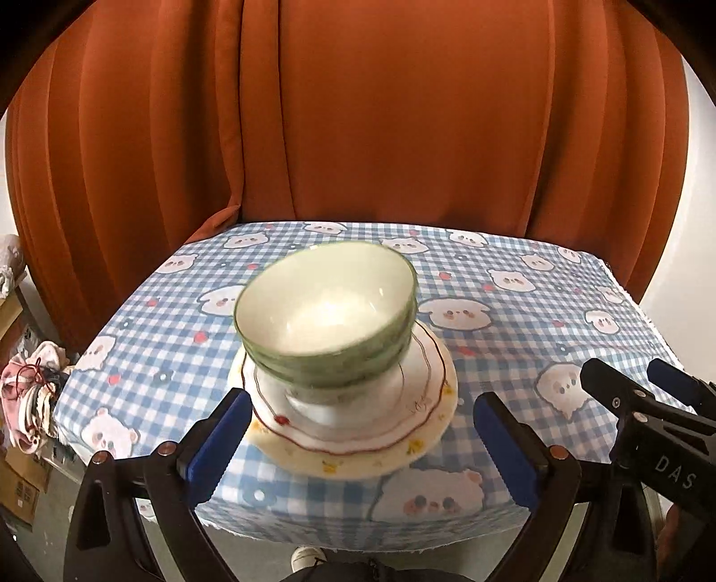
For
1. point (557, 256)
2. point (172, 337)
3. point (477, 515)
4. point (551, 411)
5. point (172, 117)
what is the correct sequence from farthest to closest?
point (557, 256), point (172, 117), point (172, 337), point (551, 411), point (477, 515)

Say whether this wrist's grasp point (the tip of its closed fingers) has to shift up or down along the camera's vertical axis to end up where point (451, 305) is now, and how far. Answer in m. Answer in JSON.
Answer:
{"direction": "up", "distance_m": 0.046}

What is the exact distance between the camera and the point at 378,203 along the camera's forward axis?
616 mm

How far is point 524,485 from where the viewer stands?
2.42 inches

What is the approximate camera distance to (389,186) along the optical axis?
1.924ft

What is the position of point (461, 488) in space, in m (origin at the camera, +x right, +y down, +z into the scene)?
(0.088, 0.152, 0.193)

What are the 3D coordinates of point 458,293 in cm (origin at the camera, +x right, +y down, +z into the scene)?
(16.0, -3.1, 42.9)

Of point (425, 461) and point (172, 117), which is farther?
point (172, 117)

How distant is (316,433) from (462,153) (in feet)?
2.024

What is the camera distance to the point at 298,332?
8.42 inches

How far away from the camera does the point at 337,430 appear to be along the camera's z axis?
19.6 centimetres

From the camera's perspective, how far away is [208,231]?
0.551 meters

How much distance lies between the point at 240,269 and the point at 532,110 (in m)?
0.719

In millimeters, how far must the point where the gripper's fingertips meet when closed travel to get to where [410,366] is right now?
125

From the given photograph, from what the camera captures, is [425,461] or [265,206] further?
[265,206]

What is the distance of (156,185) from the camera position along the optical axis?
469 millimetres

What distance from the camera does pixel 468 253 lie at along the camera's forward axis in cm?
55.7

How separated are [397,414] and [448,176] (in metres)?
0.561

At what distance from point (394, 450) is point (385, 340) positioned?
0.088m

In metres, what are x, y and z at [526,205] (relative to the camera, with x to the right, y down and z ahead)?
(0.427, -0.277, 0.575)

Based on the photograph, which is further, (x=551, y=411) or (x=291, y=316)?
(x=551, y=411)

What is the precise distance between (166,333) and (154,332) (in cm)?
2.4

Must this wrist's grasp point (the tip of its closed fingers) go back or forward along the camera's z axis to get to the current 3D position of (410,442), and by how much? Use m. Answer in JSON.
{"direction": "forward", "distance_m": 0.056}

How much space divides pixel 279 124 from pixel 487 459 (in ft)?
2.171

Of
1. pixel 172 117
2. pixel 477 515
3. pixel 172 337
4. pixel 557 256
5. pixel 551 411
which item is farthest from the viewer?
pixel 557 256

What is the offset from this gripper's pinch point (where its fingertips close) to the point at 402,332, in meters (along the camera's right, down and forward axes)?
(0.025, -0.023, 0.033)

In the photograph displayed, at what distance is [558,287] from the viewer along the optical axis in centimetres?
48.2
